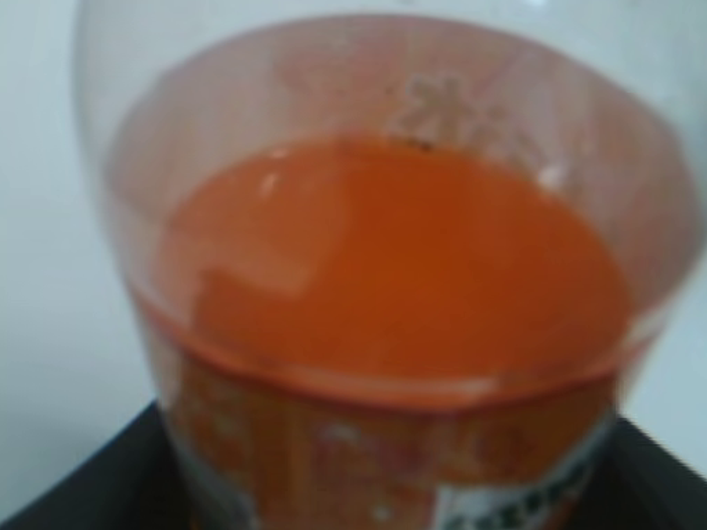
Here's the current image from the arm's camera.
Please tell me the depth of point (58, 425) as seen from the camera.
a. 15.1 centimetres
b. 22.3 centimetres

b.

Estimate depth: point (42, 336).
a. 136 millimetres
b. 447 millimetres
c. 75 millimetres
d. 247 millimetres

d.

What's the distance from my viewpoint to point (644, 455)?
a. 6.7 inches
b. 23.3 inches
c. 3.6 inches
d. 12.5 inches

c.

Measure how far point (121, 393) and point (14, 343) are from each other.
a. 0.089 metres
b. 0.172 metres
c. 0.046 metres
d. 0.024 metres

c.

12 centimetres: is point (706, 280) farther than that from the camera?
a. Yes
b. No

a.

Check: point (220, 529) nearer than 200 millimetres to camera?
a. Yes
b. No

a.

